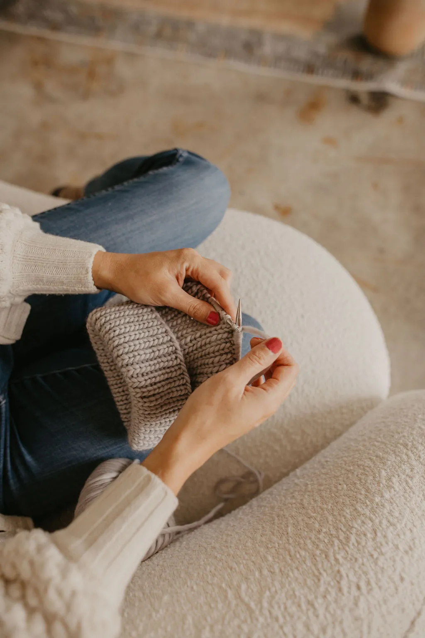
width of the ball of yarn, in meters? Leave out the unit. 0.105
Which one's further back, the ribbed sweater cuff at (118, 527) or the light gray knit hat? light gray knit hat
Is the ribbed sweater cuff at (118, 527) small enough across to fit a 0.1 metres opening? Yes.
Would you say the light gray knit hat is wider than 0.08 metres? Yes.
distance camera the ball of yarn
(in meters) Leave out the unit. 0.690
